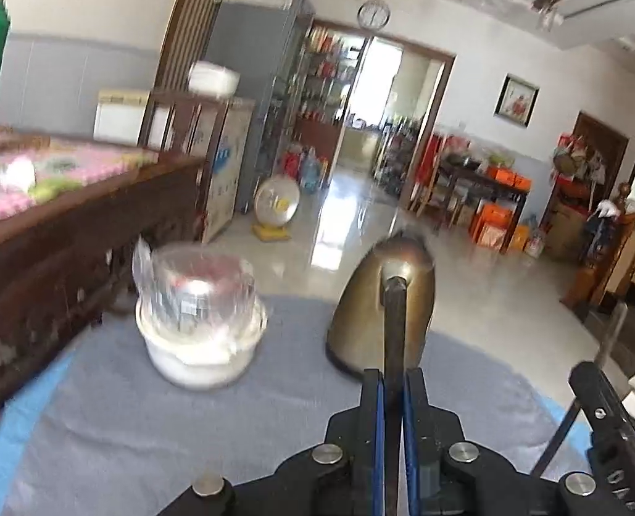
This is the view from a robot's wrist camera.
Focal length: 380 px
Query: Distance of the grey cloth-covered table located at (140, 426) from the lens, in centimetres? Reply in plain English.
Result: The camera is separated from the grey cloth-covered table located at (140, 426) by 39.0 centimetres.
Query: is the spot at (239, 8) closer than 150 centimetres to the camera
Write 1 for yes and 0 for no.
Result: 0
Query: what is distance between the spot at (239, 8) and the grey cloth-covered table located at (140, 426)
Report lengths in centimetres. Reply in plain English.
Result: The spot at (239, 8) and the grey cloth-covered table located at (140, 426) are 298.2 centimetres apart.
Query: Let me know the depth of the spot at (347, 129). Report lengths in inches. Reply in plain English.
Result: The distance from the camera to the spot at (347, 129) is 186.6 inches.
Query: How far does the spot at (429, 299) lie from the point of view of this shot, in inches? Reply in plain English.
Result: The camera sees the spot at (429, 299) at a depth of 22.4 inches.
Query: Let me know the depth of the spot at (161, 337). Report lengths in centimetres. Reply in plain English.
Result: The spot at (161, 337) appears at a camera distance of 45.3 centimetres.
